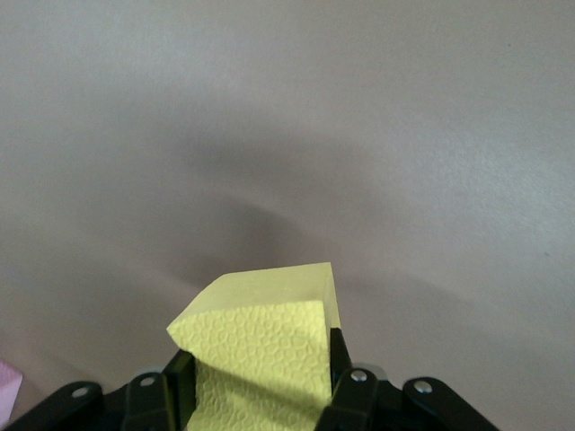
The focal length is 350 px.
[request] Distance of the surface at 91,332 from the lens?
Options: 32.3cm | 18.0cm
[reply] 32.3cm
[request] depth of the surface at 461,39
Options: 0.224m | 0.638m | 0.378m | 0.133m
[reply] 0.224m
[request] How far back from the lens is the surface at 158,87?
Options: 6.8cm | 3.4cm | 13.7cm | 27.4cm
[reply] 27.4cm
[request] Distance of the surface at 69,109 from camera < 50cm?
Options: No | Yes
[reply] Yes
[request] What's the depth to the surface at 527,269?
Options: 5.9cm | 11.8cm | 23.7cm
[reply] 23.7cm
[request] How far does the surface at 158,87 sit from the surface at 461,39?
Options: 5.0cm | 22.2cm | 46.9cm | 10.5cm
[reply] 22.2cm
